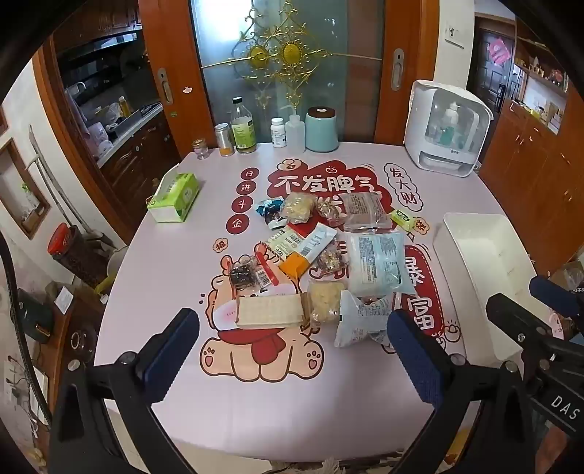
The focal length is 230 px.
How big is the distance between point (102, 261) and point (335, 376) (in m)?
1.496

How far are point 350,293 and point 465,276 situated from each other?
8.46 inches

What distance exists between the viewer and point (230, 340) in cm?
34.1

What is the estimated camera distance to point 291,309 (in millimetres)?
356

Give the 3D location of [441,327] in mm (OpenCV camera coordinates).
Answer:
(273, 147, 320)

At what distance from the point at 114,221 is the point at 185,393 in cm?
122.1

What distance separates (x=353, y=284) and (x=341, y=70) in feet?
2.166

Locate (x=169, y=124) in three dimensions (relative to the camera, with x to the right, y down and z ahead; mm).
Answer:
(-469, -474, 682)

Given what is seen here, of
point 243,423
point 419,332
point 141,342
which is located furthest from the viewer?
point 141,342

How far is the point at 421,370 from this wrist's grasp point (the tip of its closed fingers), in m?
0.083

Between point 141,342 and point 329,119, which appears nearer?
point 141,342

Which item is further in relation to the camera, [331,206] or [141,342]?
[331,206]

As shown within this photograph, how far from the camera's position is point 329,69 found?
0.543m

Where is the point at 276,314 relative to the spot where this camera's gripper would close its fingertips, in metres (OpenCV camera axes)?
(-0.023, 0.074, 0.224)

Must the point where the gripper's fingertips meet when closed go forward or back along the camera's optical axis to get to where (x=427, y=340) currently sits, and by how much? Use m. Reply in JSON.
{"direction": "back", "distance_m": 0.057}

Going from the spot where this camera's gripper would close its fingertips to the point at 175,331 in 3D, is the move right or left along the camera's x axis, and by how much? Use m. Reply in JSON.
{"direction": "left", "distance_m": 0.050}

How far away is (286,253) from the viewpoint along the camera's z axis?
1.388 ft

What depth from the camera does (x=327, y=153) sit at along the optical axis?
2.178 ft

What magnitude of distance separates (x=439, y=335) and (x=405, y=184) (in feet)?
1.374

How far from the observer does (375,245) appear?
15.99 inches

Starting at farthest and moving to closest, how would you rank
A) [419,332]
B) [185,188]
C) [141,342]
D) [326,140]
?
[326,140] → [185,188] → [141,342] → [419,332]

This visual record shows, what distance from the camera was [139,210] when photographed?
50.76 inches

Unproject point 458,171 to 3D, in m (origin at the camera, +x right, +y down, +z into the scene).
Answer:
(0.573, -0.258, 0.571)

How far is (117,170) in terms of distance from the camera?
104.1 centimetres

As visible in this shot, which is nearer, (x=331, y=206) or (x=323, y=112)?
(x=331, y=206)

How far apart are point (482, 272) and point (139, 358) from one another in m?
0.582

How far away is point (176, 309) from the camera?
0.375m
